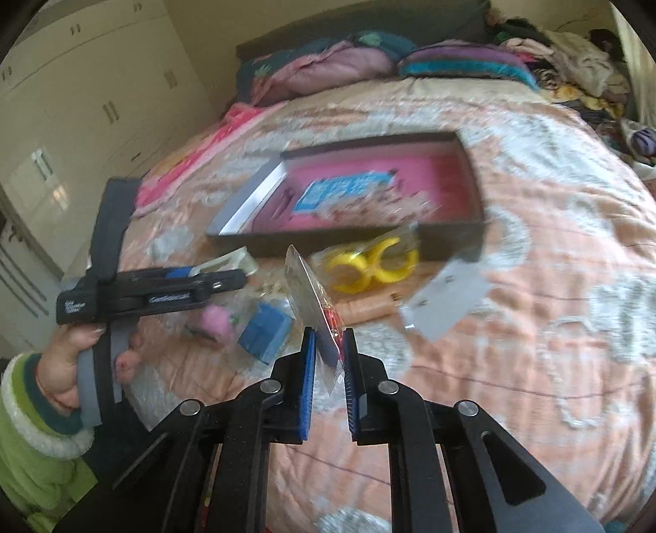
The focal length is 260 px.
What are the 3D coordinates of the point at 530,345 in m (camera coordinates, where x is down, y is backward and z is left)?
(0.055, -0.138, -0.144)

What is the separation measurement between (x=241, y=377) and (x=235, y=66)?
9.457 feet

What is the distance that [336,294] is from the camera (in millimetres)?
225

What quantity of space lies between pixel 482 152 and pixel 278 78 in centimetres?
119.6

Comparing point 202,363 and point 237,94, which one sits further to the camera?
point 237,94

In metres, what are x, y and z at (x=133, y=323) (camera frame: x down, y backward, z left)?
(0.045, -0.164, 0.157)

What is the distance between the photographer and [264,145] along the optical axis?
60.0 centimetres

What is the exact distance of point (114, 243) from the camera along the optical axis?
13.7 cm

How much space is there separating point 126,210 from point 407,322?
0.224 m

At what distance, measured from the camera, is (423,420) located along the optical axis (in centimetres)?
5.7

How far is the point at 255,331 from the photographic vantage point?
20.0 cm

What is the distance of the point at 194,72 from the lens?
2.032 metres

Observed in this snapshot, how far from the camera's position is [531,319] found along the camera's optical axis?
14.9cm

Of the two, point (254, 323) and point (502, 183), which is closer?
point (254, 323)

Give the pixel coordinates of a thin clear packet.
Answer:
(313, 299)

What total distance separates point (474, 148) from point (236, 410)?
434 millimetres

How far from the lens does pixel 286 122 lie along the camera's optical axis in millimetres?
689

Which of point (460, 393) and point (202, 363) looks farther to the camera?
point (202, 363)
